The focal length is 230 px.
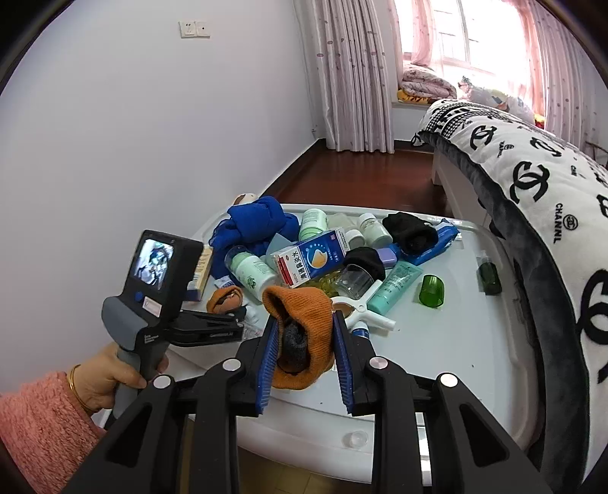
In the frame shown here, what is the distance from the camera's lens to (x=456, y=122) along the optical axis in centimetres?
54.6

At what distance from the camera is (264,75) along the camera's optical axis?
37.21 inches

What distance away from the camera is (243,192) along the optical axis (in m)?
1.031

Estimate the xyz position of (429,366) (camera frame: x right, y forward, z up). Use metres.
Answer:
(0.141, 0.223, -0.118)

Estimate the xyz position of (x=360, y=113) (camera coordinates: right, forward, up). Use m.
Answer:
(0.423, 1.515, 1.167)

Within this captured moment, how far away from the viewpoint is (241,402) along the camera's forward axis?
65 mm

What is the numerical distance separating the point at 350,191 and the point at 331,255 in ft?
3.594

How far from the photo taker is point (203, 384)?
66mm

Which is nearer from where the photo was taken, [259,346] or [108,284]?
[259,346]

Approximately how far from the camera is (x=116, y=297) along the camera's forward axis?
0.166 m

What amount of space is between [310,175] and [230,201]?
772 mm

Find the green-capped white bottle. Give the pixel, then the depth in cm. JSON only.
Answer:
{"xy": [252, 272], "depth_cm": 32.0}

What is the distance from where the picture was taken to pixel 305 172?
1607 millimetres

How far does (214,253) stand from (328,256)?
0.615ft

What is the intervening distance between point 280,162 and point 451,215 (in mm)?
1027

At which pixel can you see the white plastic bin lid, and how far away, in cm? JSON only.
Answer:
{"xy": [436, 342], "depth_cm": 24.2}

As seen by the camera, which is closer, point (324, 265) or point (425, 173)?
point (324, 265)

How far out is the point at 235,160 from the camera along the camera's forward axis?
92.8 cm
